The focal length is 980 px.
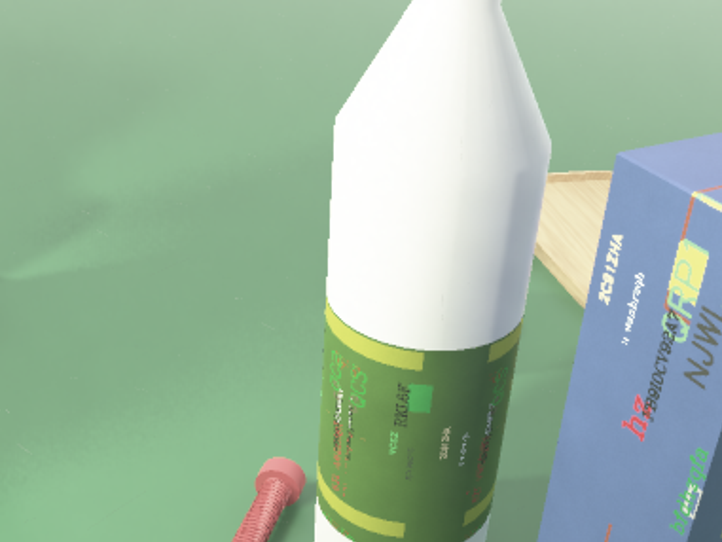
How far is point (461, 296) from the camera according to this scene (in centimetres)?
38.5

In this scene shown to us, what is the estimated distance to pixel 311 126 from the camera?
1.015 metres

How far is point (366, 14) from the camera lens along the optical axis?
139.5 cm

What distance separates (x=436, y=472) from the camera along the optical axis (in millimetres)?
430

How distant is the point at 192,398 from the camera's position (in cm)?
61.4

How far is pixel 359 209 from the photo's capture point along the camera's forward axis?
382mm

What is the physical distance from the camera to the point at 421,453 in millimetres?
424

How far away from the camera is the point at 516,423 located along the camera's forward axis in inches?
23.90

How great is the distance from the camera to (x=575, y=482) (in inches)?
12.21
